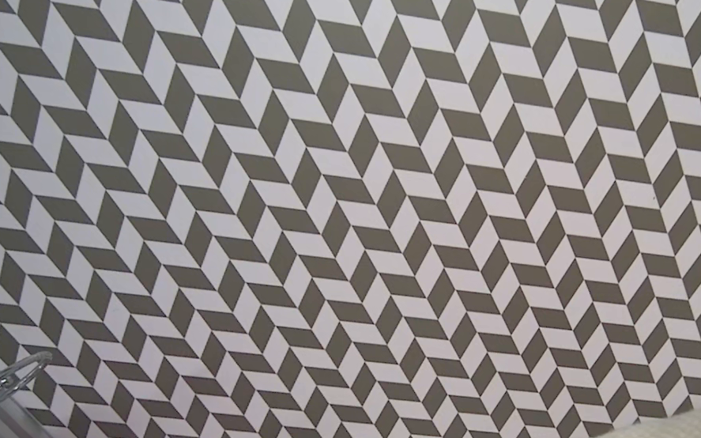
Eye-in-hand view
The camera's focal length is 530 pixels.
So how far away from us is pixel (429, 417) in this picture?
0.443 meters

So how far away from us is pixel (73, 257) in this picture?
0.458 meters

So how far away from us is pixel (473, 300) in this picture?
0.410 meters

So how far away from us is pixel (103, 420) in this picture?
0.496 meters

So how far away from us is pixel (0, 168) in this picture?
0.449 meters

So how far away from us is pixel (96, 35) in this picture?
0.412 meters

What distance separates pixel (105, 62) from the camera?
0.416 meters

